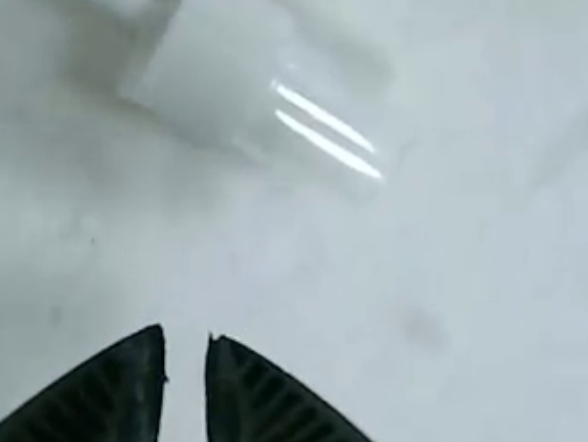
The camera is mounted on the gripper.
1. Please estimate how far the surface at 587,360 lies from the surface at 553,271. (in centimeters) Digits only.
2.5
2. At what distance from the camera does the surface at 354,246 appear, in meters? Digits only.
0.159
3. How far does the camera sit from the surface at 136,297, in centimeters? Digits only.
15.7
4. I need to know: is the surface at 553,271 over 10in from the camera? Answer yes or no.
no
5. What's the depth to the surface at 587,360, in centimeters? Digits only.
17.9
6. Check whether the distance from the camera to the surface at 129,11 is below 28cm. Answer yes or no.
yes
